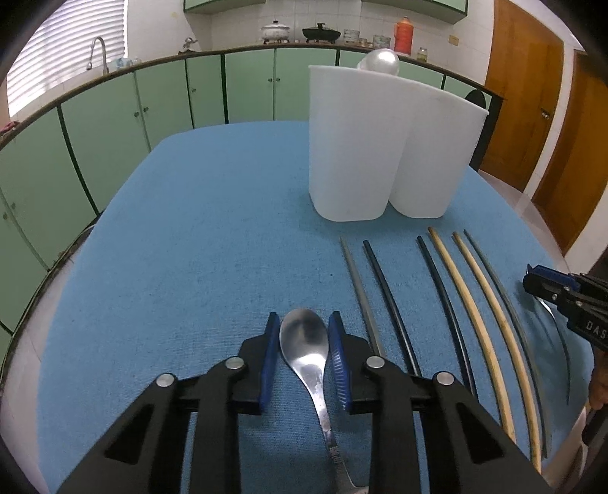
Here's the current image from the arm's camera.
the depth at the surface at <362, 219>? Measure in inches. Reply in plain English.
From where the picture was taken, the surface at <362, 219> is about 8 in away.

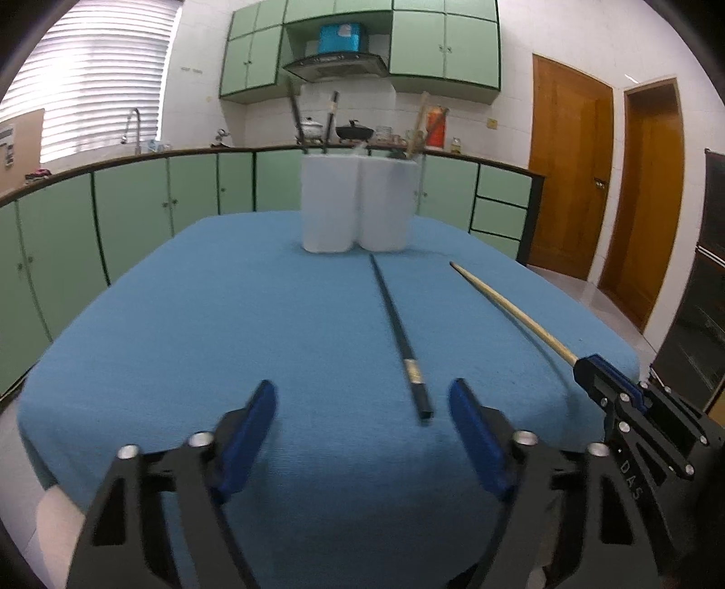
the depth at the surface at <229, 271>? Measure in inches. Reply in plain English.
From where the picture was taken, the surface at <229, 271> is about 11 in away.

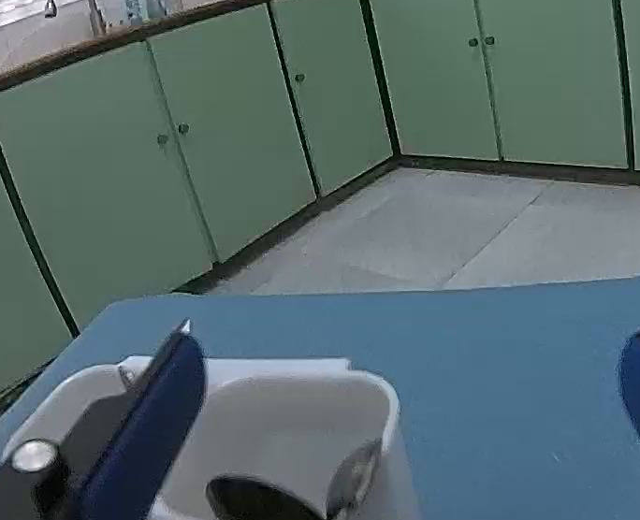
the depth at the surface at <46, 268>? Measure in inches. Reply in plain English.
From where the picture was taken, the surface at <46, 268> is about 55 in away.

